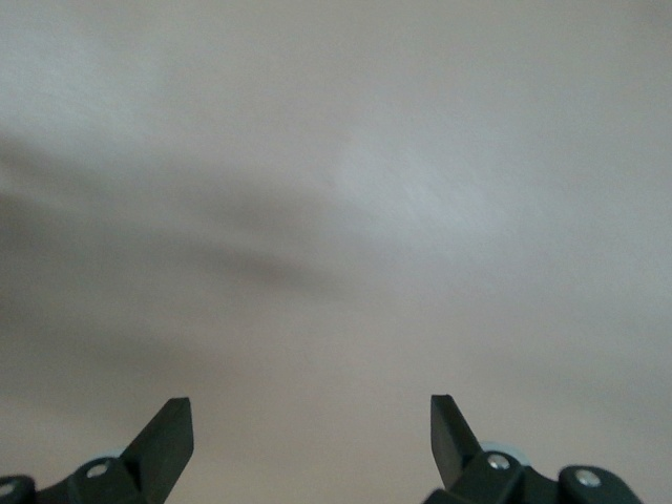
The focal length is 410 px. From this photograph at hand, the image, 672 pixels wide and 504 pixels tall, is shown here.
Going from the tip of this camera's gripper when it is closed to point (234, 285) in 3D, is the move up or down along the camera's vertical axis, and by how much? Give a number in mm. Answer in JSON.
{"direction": "up", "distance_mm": 25}

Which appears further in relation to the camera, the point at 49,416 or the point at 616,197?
the point at 49,416

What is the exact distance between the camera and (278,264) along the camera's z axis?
0.443m

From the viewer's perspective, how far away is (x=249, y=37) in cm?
40.5

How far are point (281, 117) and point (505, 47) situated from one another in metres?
0.236

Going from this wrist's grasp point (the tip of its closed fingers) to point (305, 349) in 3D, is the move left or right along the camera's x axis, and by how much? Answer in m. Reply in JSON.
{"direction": "left", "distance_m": 0.027}

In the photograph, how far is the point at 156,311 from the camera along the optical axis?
1.482 feet

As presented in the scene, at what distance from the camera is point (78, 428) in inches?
18.63

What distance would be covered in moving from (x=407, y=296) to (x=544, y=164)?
19.9 centimetres

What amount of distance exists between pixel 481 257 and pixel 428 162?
11.8 centimetres

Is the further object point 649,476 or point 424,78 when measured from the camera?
point 649,476

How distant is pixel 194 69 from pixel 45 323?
0.326 m

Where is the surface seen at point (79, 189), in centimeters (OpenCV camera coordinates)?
(-27.6, -6.8, 42.9)

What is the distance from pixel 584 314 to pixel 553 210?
0.123 meters

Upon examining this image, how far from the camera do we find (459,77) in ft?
1.343

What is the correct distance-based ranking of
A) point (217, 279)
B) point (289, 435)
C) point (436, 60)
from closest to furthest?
1. point (436, 60)
2. point (217, 279)
3. point (289, 435)

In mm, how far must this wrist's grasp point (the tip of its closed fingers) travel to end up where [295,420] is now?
339

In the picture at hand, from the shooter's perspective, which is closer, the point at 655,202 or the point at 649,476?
the point at 655,202

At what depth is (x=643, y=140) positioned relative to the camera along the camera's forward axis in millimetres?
416

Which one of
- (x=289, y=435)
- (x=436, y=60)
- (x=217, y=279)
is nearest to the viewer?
(x=436, y=60)

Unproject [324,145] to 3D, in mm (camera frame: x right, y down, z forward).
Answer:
(-14, -112, 422)

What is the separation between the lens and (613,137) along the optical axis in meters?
0.417

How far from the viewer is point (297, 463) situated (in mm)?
482

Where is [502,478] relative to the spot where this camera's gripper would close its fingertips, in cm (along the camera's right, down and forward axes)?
(5.0, -0.6, -6.7)

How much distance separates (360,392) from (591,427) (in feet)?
0.904

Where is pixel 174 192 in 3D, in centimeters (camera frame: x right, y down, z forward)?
(-17.4, -6.5, 43.0)

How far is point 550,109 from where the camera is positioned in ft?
1.356
